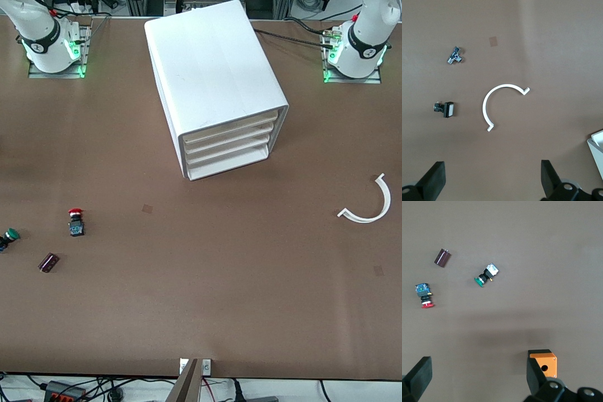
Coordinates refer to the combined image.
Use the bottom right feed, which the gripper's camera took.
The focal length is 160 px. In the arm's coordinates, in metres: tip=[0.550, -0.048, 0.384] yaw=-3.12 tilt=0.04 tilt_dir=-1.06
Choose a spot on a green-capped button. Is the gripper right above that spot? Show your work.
Green-capped button: pixel (486, 275)
Spot straight below the gripper: (489, 310)
Offset right in the image ≈ -0.006 m
Offset up in the image ≈ 0.115 m
Image right, in the arm's axes = (cos(yaw), sin(yaw)) = (cos(-3.12), sin(-3.12)) = (-1.000, -0.022)
Image up, in the arm's axes = (-sin(yaw), cos(yaw)) = (0.022, -1.000)
Move = offset right × image right + offset up × image up = -0.006 × (-1.000, -0.022) + 0.115 × (0.022, -1.000) = (0.009, -0.115) m
New position = tip + move = (0.550, -0.048) + (0.009, -0.115) = (0.559, -0.163) m
Distance to move = √(0.009² + (-0.115)²) = 0.115 m
Lined up (within 0.02 m)? 0.115 ≥ 0.02, so no
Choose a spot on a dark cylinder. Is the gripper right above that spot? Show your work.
Dark cylinder: pixel (442, 258)
Spot straight below the gripper: (489, 310)
Offset right in the image ≈ -0.143 m
Offset up in the image ≈ 0.173 m
Image right, in the arm's axes = (cos(yaw), sin(yaw)) = (cos(-3.12), sin(-3.12)) = (-1.000, -0.022)
Image up, in the arm's axes = (-sin(yaw), cos(yaw)) = (0.022, -1.000)
Move = offset right × image right + offset up × image up = -0.143 × (-1.000, -0.022) + 0.173 × (0.022, -1.000) = (0.147, -0.170) m
New position = tip + move = (0.550, -0.048) + (0.147, -0.170) = (0.697, -0.218) m
Distance to move = √(0.147² + (-0.170)²) = 0.225 m
Lined up (within 0.02 m)? 0.225 ≥ 0.02, so no
